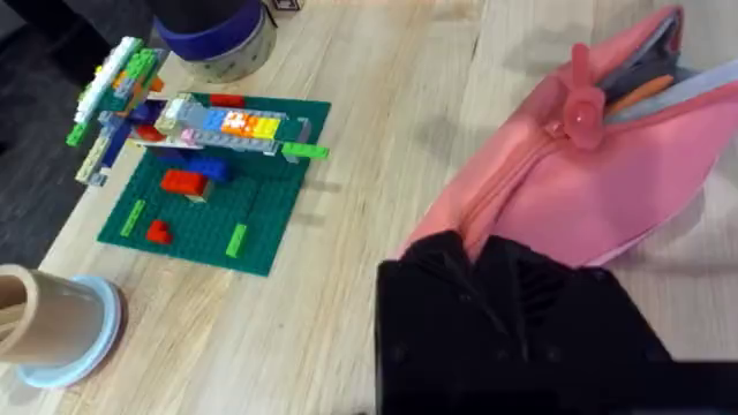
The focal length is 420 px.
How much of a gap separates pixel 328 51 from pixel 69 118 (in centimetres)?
186.6

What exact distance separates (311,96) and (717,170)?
0.999 ft

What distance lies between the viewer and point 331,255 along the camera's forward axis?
0.984 ft

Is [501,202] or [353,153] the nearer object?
[501,202]

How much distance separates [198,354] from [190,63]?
0.870 ft

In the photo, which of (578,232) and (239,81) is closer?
(578,232)

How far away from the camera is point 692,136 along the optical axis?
0.199 meters

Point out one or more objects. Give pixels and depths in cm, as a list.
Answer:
- paper cup [52, 334]: 26.2 cm
- pink fabric [578, 208]: 21.6 cm
- tape roll [215, 32]: 36.9 cm

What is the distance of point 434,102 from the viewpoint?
344 millimetres

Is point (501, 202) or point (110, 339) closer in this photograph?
point (501, 202)

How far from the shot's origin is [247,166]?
0.334m

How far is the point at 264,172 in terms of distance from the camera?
1.106 feet

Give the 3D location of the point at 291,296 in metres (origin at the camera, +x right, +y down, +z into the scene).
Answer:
(-0.052, 0.059, 0.291)

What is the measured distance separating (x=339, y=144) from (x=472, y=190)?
0.163 m

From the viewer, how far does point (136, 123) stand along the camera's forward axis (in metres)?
0.301

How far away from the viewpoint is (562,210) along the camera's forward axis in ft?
0.706

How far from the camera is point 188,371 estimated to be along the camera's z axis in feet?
0.925

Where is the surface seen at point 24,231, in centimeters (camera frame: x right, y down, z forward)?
(-125.7, 7.1, 154.8)
